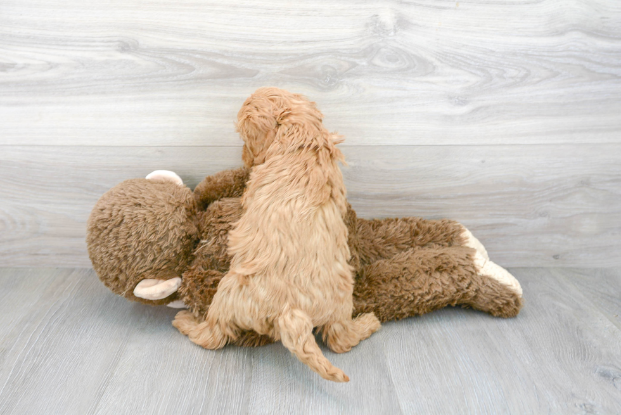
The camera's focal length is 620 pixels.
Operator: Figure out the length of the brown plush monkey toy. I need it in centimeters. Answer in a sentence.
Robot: At its longest, the brown plush monkey toy measures roughly 47.0 cm.
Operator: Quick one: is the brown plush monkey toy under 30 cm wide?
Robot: Yes.
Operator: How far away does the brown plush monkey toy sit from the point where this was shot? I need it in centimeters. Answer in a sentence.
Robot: Seen from the camera, the brown plush monkey toy lies at a depth of 66.1 cm.
